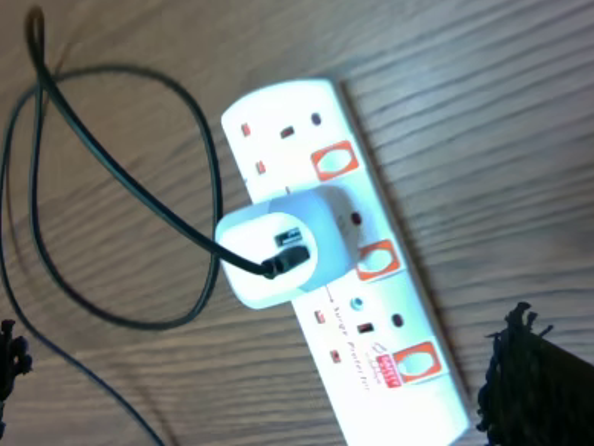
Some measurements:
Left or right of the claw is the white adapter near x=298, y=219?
Right.

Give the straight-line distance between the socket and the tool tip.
Roughly 17.3 cm.

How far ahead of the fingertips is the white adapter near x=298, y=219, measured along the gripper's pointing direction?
Roughly 12.6 cm.

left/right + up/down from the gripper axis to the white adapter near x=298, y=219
Right by 1.9 cm and down by 4.4 cm.

